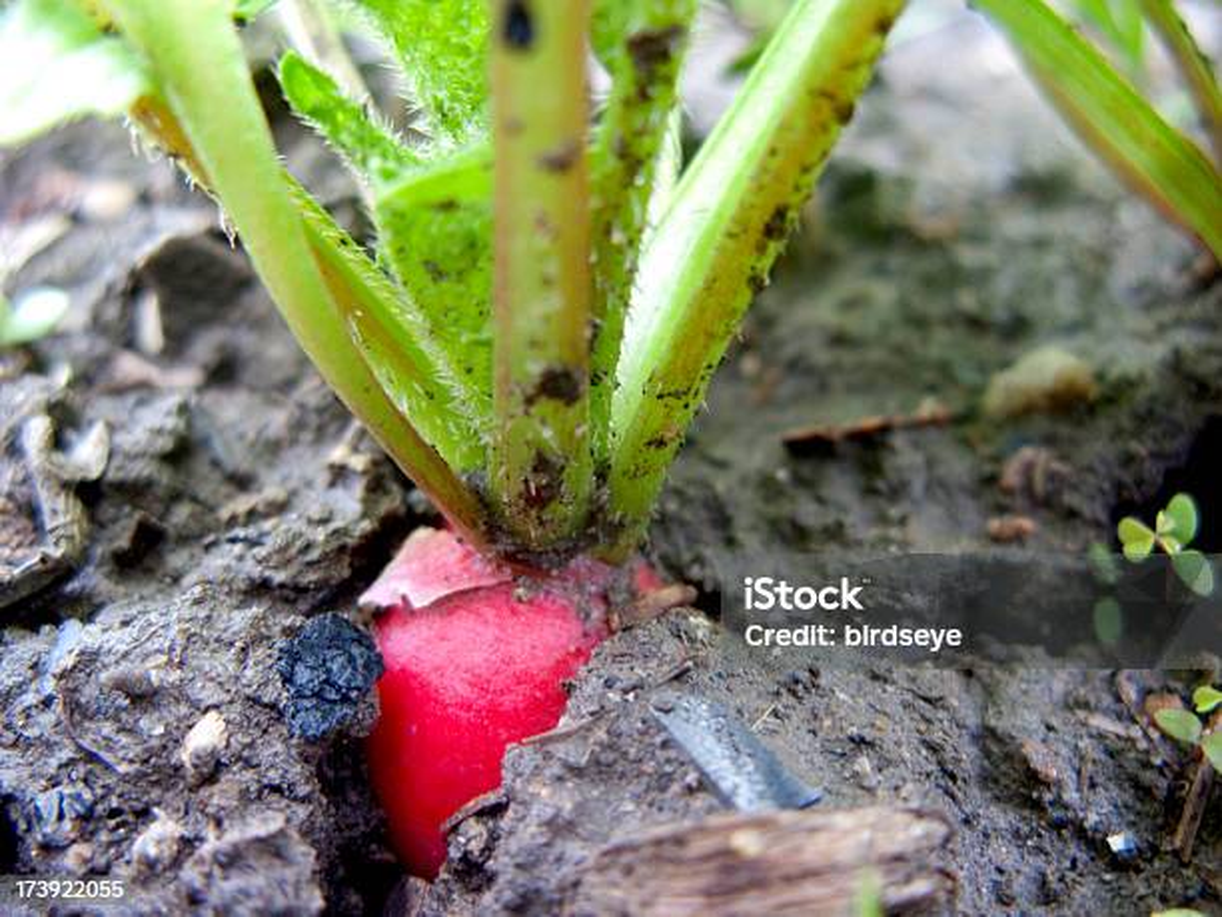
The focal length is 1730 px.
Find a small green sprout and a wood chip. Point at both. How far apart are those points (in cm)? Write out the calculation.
Small green sprout: pixel (1171, 542), depth ≈ 15.0 cm
Wood chip: pixel (865, 426), depth ≈ 18.1 cm
Offset in the image plane ≈ 2.4 cm
Depth offset = 18.1 - 15.0 = 3.1 cm
Total distance = √(offset in the image plane² + depth offset²) = √(2.4² + 3.1²) = 3.9 cm
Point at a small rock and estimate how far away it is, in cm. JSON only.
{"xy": [326, 676], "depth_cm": 14.1}
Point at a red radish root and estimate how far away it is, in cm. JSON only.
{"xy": [474, 674], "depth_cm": 14.2}
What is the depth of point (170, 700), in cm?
14.0
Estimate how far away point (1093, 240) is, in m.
0.206
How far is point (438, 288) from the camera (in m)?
0.132
